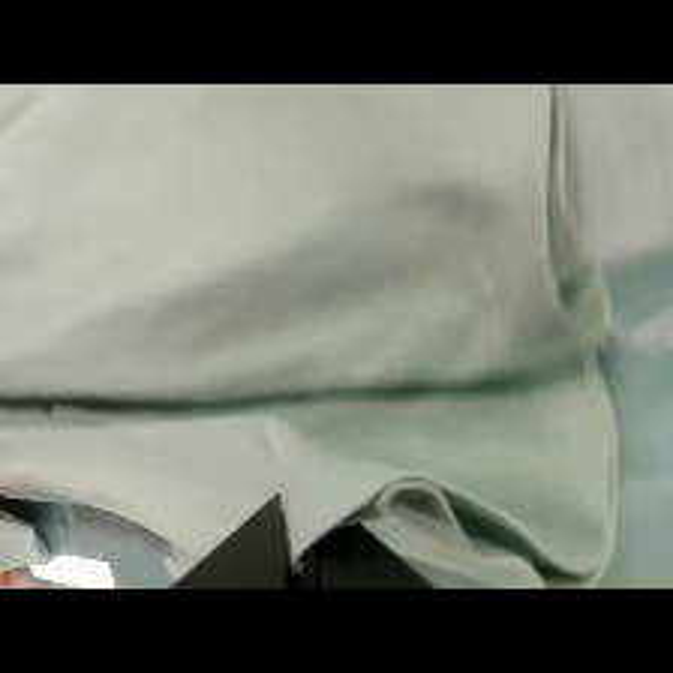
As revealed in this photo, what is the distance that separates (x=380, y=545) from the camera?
0.496ft

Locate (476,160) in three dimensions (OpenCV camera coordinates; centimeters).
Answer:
(5.8, -6.7, 21.6)

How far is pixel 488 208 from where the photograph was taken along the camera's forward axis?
0.219 meters

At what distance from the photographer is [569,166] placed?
19.7cm

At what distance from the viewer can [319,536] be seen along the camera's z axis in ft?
0.522

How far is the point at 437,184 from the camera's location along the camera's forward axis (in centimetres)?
22.6

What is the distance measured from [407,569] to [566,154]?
129mm

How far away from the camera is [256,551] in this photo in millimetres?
147

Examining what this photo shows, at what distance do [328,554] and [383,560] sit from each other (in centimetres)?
1.2

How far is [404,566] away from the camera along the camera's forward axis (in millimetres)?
141

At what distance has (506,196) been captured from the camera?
8.46 inches

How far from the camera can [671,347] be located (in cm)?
19.4

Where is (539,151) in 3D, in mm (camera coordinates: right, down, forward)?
(73, -66, 205)

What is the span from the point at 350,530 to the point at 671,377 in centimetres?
10.8

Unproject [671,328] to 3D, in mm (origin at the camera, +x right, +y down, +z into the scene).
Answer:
(105, -12, 192)
